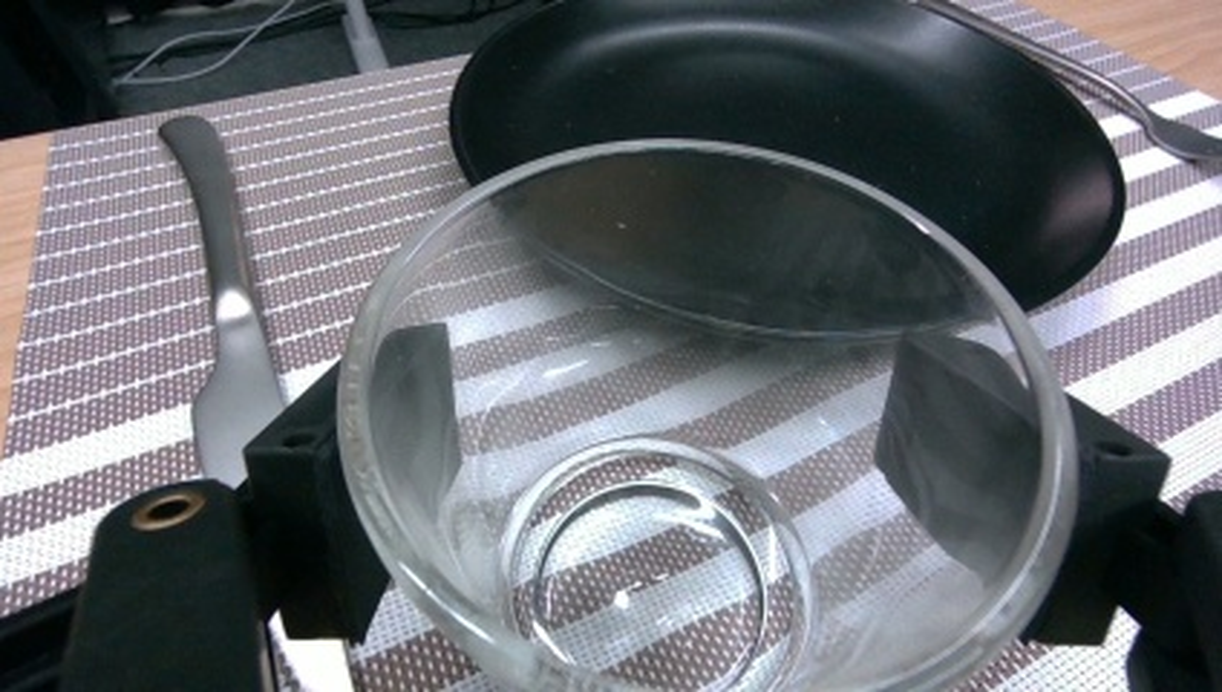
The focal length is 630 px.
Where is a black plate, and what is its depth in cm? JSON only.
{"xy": [860, 85], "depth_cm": 25.1}
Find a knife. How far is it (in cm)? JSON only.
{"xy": [240, 399], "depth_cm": 15.6}
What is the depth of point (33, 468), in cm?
14.9
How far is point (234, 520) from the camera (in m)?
0.062
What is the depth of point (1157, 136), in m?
0.248
